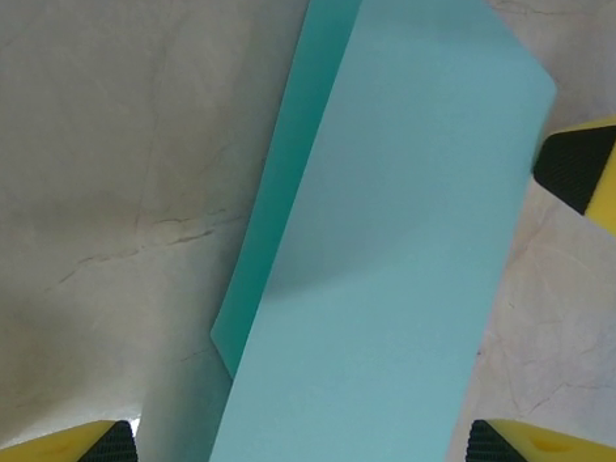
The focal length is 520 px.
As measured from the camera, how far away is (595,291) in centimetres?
24.1

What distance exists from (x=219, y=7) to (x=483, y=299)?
0.119 meters

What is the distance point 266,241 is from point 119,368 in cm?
4.2

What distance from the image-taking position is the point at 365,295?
13.5 cm

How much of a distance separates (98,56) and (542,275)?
0.182 metres

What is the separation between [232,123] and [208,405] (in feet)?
0.215

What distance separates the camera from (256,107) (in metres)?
0.112

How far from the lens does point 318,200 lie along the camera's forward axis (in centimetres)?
12.0

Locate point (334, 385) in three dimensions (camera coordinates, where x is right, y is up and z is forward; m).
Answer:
(0.007, -0.041, 0.135)

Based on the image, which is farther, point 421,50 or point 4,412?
point 421,50

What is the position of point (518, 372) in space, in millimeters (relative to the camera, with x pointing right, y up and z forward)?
(87, -59, 212)

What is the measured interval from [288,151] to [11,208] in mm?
59

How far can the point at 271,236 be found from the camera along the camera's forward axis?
0.121 meters

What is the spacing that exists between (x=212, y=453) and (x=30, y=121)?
3.19 inches

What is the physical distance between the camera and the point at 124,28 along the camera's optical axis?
93mm

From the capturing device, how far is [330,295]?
0.419 ft

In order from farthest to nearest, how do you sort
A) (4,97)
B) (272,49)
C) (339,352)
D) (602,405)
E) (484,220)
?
(602,405)
(484,220)
(339,352)
(272,49)
(4,97)

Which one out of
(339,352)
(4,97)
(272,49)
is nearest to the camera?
(4,97)

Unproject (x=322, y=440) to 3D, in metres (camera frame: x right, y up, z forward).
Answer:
(0.004, -0.057, 0.137)

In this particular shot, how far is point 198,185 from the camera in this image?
10.7cm

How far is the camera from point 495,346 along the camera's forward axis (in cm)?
19.6

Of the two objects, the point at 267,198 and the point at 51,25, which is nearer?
the point at 51,25

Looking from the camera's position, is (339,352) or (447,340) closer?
(339,352)
